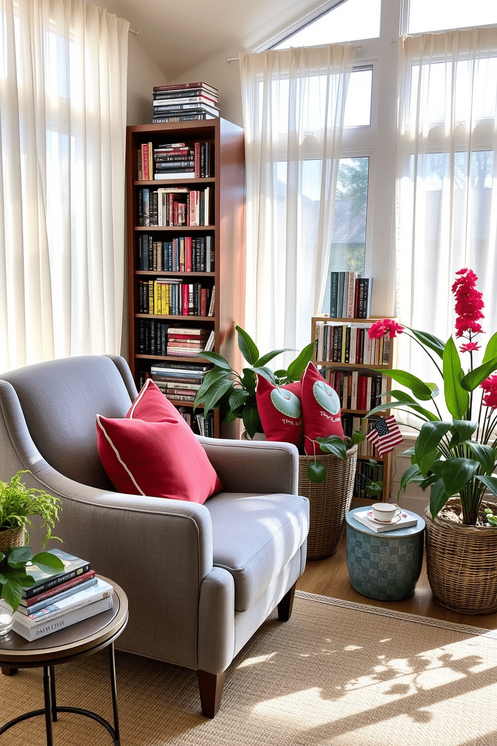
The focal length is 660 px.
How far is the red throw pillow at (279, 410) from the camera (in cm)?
275.0
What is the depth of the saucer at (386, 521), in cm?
253.9
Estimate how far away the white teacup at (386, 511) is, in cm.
251.8
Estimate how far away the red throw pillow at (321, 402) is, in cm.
276.2
